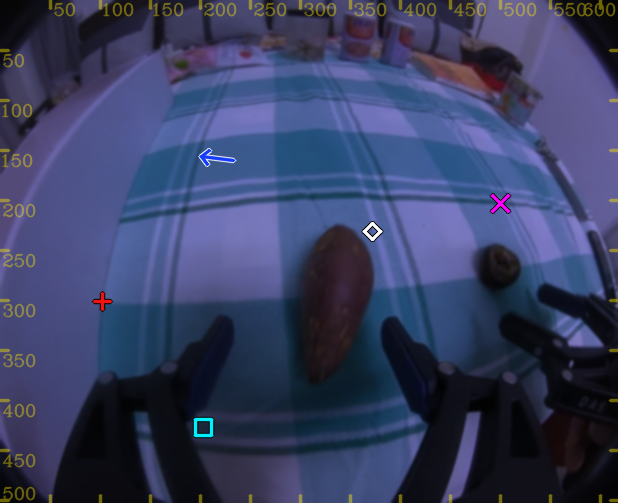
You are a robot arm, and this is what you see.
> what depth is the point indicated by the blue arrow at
8.2 in
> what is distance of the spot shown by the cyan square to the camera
4.2 in
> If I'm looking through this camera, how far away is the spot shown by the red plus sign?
5.4 in
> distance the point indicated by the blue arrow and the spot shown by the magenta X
12.9 in
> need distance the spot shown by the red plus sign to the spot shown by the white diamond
8.8 in
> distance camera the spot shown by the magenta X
7.9 in
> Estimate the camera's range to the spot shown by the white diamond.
6.8 in
